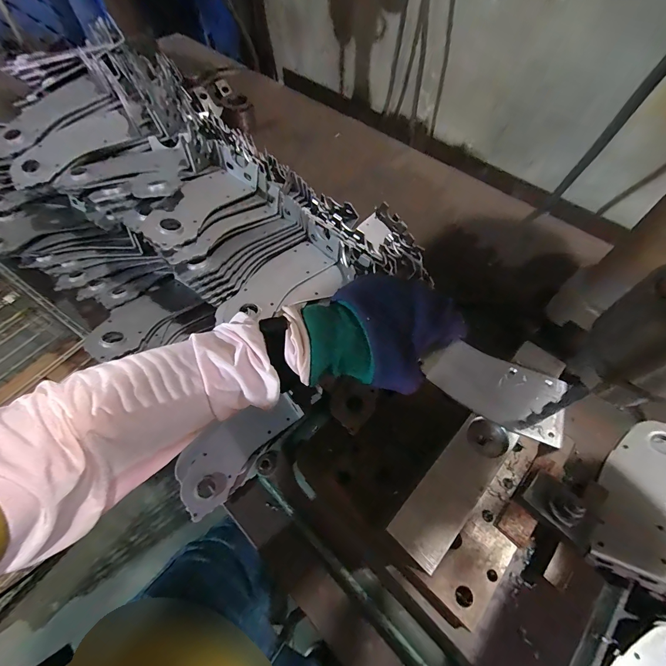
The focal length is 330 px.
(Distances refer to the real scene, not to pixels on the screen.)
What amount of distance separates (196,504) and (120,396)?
226mm

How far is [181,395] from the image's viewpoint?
0.241m

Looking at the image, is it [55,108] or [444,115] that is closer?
[55,108]

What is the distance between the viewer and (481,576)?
29.7cm

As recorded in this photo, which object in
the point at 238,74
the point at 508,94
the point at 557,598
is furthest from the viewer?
the point at 238,74

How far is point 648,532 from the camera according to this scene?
314 millimetres

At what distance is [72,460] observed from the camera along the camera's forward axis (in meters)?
0.211

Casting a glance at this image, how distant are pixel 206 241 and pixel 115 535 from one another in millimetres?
1089

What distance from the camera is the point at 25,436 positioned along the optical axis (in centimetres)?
19.9

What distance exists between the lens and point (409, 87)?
45.31 inches

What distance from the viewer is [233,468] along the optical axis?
0.416m

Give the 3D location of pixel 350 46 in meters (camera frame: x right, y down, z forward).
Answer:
(0.064, -1.026, 1.183)

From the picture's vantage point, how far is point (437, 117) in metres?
1.133

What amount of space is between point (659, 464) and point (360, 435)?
320 millimetres

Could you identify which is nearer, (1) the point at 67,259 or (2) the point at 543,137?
(1) the point at 67,259

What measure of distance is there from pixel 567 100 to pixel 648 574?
105.4cm

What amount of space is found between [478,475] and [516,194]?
3.627ft

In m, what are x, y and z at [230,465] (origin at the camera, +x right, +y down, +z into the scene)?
(-0.129, 0.167, 0.415)

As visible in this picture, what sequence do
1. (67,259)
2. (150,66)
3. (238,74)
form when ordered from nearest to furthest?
(67,259) → (150,66) → (238,74)

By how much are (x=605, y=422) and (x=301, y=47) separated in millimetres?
1714

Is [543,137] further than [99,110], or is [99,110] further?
[543,137]

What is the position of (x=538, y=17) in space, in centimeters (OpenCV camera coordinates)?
(49.4, -75.6, 79.2)

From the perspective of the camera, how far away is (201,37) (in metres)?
1.293
